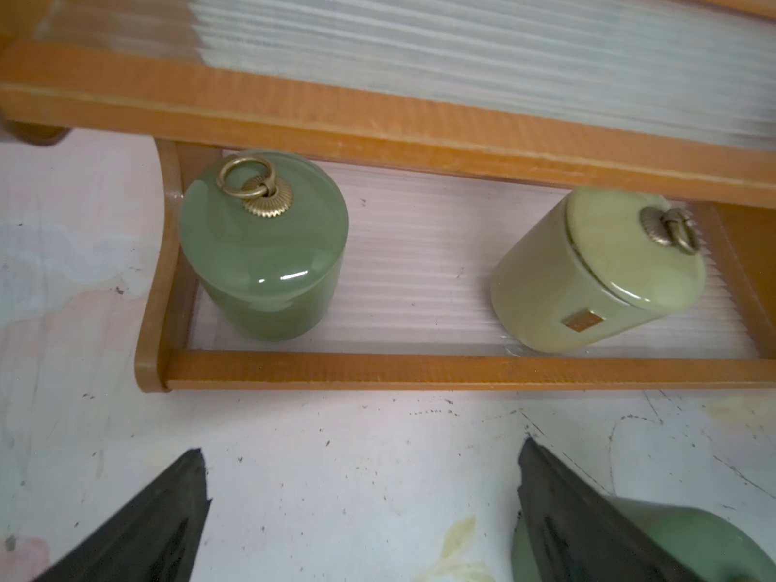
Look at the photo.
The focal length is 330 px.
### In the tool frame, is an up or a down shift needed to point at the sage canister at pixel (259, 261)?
Up

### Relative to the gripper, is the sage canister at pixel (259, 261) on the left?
Yes

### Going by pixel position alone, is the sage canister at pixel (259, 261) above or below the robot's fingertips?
Above

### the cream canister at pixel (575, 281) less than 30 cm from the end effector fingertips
Yes

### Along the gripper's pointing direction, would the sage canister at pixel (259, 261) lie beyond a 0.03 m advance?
Yes

